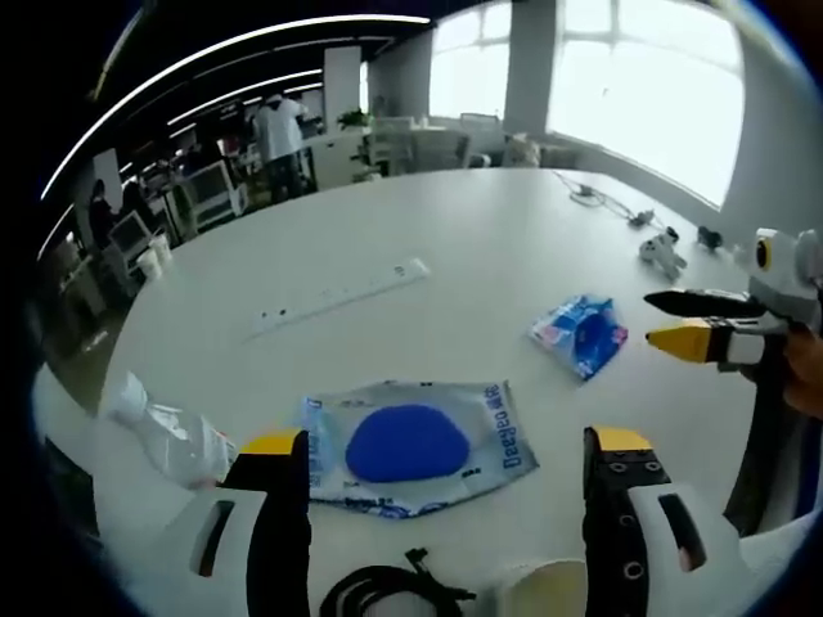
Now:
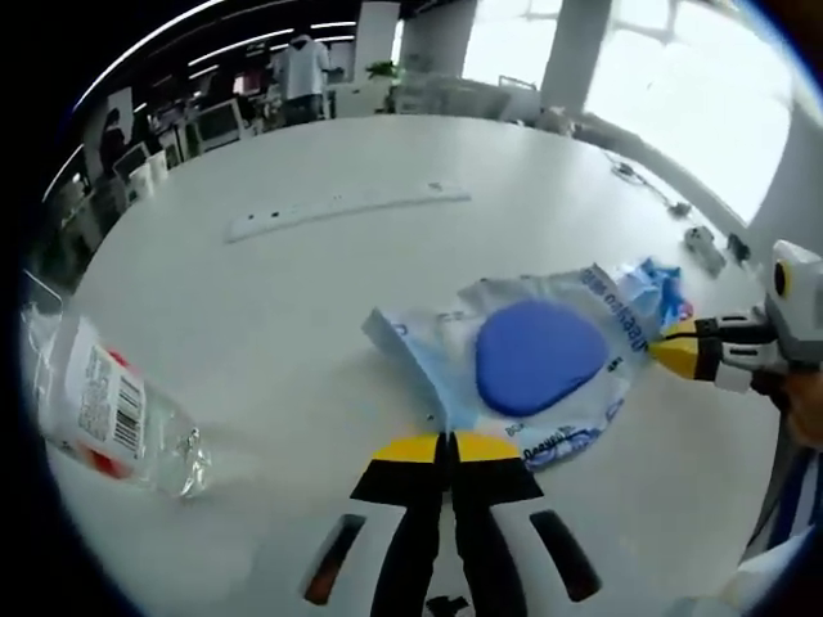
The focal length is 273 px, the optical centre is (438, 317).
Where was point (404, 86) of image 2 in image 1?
[375, 134]
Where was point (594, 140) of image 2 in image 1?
[558, 162]
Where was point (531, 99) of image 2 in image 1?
[495, 130]
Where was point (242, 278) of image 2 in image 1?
[268, 367]
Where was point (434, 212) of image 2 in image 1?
[398, 298]
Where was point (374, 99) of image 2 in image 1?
[349, 149]
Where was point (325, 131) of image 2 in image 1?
[309, 207]
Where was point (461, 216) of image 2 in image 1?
[418, 298]
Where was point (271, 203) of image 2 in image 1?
[275, 300]
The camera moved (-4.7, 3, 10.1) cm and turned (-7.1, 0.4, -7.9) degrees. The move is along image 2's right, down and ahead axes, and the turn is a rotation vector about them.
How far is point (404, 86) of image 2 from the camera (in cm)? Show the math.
Match in image 1: (375, 134)
Lens distortion: too large to triangulate
Estimated depth ≈ 191.7 cm
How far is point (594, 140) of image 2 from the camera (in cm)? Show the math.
Match in image 1: (558, 162)
Lens distortion: too large to triangulate
Estimated depth ≈ 153.2 cm
